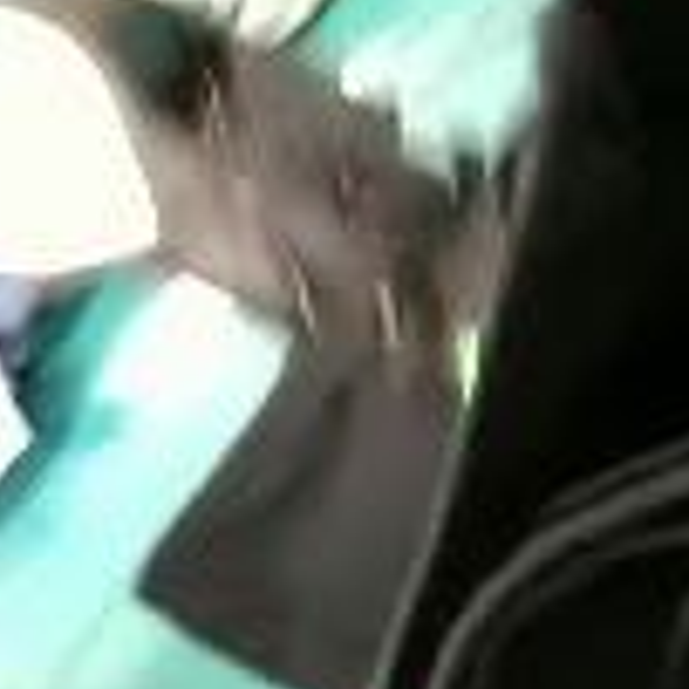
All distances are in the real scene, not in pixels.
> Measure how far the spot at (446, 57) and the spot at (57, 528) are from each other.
11.1 inches
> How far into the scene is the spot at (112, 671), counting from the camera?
26.7 inches
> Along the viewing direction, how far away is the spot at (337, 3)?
27.1 inches
